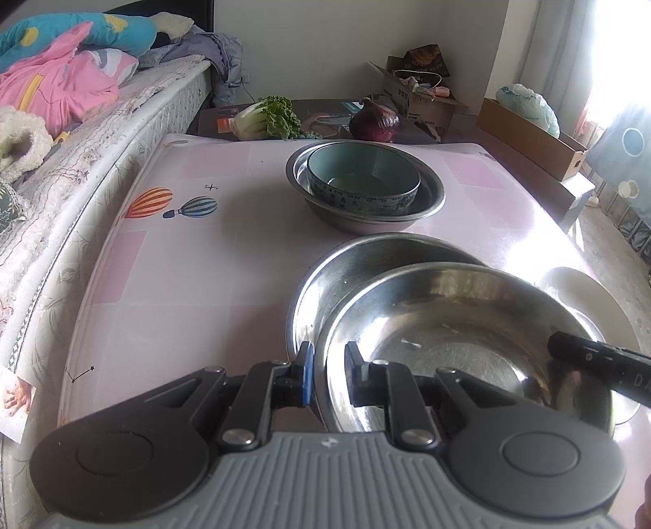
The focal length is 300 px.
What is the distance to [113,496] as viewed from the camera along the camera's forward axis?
34mm

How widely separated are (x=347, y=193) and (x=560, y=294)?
25.2 centimetres

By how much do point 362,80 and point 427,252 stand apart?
174.5 cm

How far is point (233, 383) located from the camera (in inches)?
3.48

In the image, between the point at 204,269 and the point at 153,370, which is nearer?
the point at 153,370

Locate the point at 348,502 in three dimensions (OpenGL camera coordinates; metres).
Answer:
(0.003, -0.039, -0.042)

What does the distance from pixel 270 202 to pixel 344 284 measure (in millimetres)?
159

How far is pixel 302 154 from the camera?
0.308 m

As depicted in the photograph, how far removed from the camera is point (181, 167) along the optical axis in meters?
0.374

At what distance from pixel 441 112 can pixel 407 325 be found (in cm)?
158.1

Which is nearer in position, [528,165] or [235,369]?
[235,369]

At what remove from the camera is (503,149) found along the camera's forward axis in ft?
2.774

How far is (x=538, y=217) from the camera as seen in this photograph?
37.8cm

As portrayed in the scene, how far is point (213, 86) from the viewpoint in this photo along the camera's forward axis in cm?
124.2

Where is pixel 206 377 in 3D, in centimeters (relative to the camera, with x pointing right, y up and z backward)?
(-3.8, -3.1, -8.5)

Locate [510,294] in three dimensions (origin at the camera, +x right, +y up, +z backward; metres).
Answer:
(0.126, -0.011, -0.183)

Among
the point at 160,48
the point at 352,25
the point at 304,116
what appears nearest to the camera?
the point at 304,116

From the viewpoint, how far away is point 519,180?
0.837 m

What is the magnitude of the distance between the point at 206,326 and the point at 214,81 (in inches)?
57.63

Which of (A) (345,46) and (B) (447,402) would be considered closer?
(B) (447,402)

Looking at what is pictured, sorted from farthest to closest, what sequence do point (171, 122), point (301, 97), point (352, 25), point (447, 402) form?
point (301, 97)
point (352, 25)
point (171, 122)
point (447, 402)

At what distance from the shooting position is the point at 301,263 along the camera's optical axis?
0.888 feet

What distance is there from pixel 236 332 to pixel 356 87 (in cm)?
181.2
